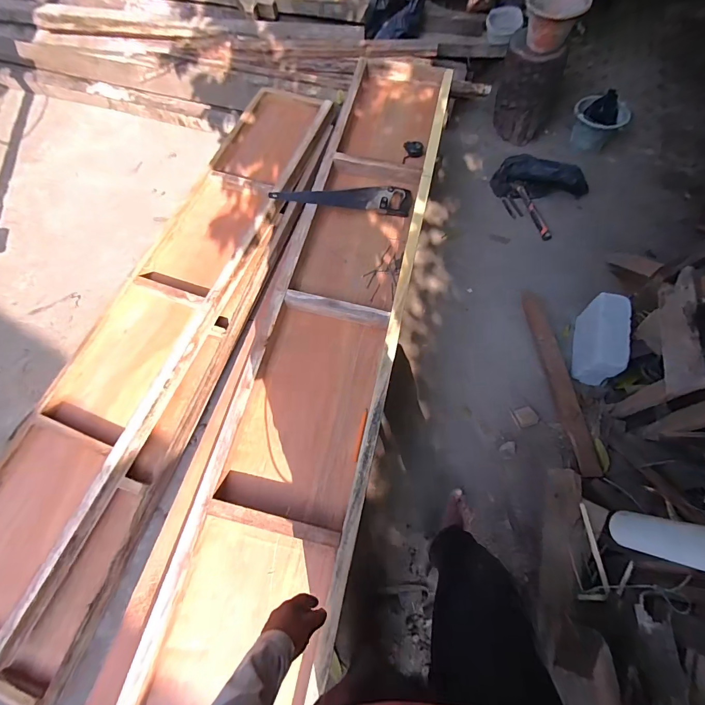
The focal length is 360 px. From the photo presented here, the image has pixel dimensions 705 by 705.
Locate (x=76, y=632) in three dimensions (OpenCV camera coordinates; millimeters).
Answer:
(-856, 868, 1118)

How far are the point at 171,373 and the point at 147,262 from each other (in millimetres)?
528

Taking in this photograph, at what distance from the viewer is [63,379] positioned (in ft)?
4.310

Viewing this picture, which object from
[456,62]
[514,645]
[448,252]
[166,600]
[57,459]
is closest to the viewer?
[514,645]

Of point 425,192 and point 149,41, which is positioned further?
point 149,41

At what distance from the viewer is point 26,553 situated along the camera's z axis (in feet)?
3.813

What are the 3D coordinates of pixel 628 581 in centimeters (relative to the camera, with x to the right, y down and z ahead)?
(67.9, 56.3, 88.8)

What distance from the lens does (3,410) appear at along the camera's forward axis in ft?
4.715

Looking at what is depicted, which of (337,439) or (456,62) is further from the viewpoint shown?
(456,62)

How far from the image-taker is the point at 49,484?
1.236 meters

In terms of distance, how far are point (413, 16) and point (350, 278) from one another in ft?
4.964

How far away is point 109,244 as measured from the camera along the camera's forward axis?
169.5 cm

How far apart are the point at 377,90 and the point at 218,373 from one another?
1351 millimetres

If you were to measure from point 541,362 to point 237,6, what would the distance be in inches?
100.74

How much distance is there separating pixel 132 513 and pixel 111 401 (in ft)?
1.329

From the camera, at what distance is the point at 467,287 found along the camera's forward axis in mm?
1584

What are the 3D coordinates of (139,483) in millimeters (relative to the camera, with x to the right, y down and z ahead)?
(-725, 445, 1227)

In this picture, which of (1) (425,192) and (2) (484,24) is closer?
(1) (425,192)

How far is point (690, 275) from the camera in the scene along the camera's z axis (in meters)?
0.988

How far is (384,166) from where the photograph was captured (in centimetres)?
132.1

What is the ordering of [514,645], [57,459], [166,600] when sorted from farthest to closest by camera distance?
[57,459] > [166,600] > [514,645]

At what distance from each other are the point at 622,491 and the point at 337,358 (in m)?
0.897

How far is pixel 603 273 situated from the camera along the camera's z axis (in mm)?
1512
